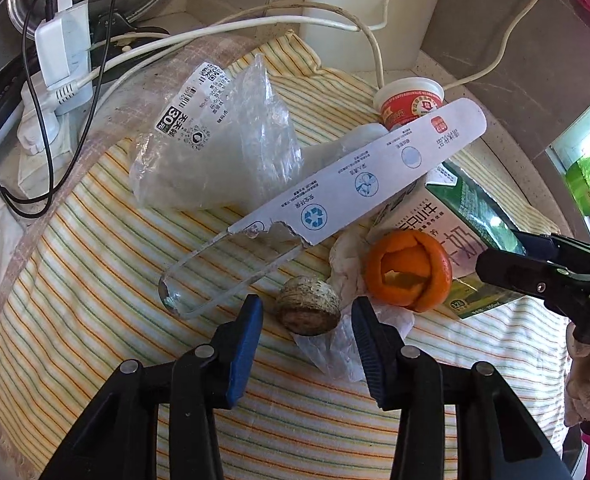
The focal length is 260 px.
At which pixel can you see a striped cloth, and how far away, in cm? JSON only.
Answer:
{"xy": [93, 265], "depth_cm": 11.4}

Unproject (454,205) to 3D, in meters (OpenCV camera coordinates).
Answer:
(0.082, -0.018, 0.116)

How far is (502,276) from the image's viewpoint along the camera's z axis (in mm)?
100

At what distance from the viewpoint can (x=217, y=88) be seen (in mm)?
135

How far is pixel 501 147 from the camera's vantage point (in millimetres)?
314

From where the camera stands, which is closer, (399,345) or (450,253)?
(399,345)

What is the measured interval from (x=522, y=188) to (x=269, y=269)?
45.0 cm

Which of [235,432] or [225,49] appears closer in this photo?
[235,432]

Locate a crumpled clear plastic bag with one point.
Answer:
(216,148)

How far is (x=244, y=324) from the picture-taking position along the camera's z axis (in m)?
0.094

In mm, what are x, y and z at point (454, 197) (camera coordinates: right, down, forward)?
(84, -22, 118)

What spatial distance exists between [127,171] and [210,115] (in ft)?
0.216

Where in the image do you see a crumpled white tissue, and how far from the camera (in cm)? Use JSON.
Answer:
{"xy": [341, 349], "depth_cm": 12.9}

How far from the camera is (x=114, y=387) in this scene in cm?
5.4

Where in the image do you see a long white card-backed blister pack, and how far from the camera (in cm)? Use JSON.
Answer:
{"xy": [358, 181], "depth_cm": 11.2}

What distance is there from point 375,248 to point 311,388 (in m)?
0.083

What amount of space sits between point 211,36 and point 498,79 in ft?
1.388

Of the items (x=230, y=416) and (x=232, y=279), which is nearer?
(x=230, y=416)

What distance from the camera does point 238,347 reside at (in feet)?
0.264

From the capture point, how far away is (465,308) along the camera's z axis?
152mm

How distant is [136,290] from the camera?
117mm
